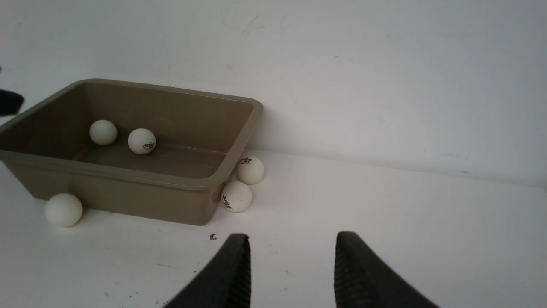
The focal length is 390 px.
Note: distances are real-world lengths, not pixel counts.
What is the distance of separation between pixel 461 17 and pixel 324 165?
278mm

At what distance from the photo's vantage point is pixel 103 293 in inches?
15.99

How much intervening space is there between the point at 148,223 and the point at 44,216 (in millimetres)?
138

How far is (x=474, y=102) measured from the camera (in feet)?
1.824

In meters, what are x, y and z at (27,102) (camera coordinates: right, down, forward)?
(-0.453, -0.105, 0.695)

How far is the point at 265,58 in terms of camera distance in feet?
1.886

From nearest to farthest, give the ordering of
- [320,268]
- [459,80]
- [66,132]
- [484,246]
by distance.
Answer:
[320,268] < [484,246] < [459,80] < [66,132]

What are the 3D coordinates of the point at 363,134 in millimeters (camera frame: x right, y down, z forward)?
(130, -42, 616)

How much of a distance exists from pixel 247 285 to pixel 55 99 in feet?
1.871

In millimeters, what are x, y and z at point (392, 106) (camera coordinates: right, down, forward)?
(165, -82, 581)

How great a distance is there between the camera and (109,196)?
478 mm

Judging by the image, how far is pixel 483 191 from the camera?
0.576m

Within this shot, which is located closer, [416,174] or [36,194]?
[36,194]

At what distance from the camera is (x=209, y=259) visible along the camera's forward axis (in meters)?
0.450

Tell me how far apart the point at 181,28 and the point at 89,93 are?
0.186m

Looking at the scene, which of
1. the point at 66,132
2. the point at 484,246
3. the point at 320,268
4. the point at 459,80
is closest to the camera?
the point at 320,268

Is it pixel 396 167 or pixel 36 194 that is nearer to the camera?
pixel 36 194

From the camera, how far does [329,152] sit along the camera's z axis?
64.7 centimetres

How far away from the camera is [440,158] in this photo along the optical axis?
616mm

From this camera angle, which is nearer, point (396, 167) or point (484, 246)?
point (484, 246)

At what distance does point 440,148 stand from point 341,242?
0.552 m

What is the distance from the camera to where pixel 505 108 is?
1.818ft

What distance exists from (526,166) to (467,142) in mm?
100
